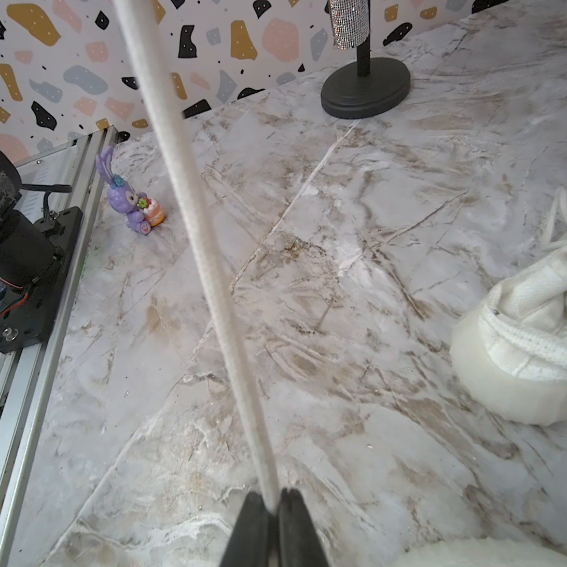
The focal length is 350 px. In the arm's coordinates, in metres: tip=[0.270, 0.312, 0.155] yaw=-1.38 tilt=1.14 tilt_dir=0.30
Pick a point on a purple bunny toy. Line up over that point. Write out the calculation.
Purple bunny toy: pixel (135, 205)
Going straight down, the gripper lands at: (277, 507)
Gap right in the picture: about -0.190 m
Gap up in the picture: about 0.312 m
Picture right, in the arm's axes = (cos(yaw), sin(yaw)) = (cos(-1.38), sin(-1.38)) = (0.190, -0.982)
Picture up, in the arm's axes = (-sin(yaw), cos(yaw)) = (0.982, 0.190)
Move = gap right * picture right + gap up * picture up = -0.190 * (0.190, -0.982) + 0.312 * (0.982, 0.190) = (0.270, 0.246) m
New position = tip + move = (0.270, 0.312) + (0.270, 0.246) = (0.540, 0.558) m
Length of the move = sqrt(0.270^2 + 0.246^2) = 0.365 m
Lined up to begin with (within 0.02 m)? 0.365 >= 0.02, so no
